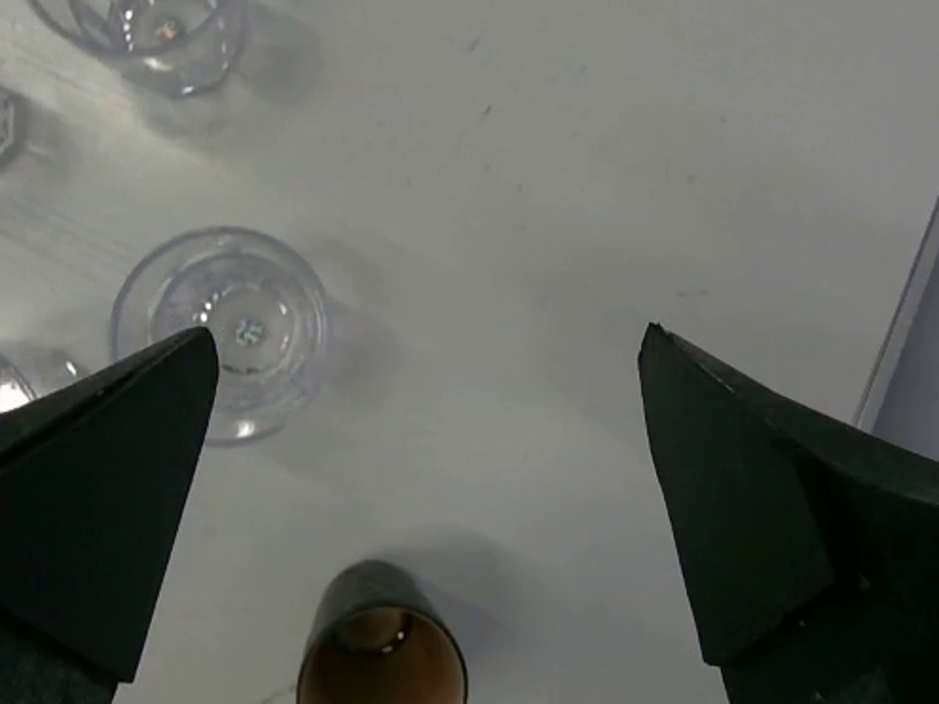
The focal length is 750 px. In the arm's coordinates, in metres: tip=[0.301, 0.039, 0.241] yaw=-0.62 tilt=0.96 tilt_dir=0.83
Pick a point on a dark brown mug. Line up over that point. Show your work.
Dark brown mug: pixel (384, 653)
Going straight down, the gripper lands at: (369, 321)
Gap right in the picture ≈ 0.008 m
Gap up in the picture ≈ -0.160 m
Picture right, in the arm's axes = (cos(yaw), sin(yaw)) = (cos(-0.62), sin(-0.62)) = (0.814, -0.581)
Picture up, in the arm's axes = (-sin(yaw), cos(yaw)) = (0.581, 0.814)
Move = gap right · picture right + gap up · picture up = 0.008 · (0.814, -0.581) + (-0.160) · (0.581, 0.814) = (-0.086, -0.135) m
Goal = tip + move = (0.301, 0.039) + (-0.086, -0.135) = (0.215, -0.096) m
Length of the move = √((-0.086)² + (-0.135)²) = 0.160 m
Lined up already (within 0.02 m)? 0.160 ≥ 0.02, so no
